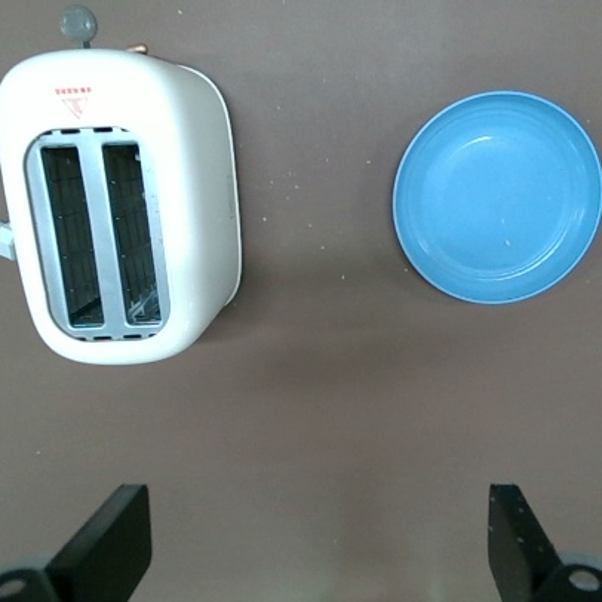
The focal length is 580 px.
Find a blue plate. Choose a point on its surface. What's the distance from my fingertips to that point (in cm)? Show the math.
Where the fingertips would meet: pixel (321, 496), depth ~ 16.4 cm
Blue plate: pixel (498, 180), depth ~ 55.1 cm
Ahead = object depth - fingertip depth = 55.1 - 16.4 = 38.7 cm
Right of the fingertips ~ 14.6 cm
Down from the fingertips ~ -15.7 cm
Total distance = sqrt(ahead**2 + right**2 + down**2) = sqrt(38.7**2 + 14.6**2 + (-15.7)**2) = 44.2 cm
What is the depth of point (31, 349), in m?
0.59
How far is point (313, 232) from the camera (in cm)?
56.4
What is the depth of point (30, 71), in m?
0.37
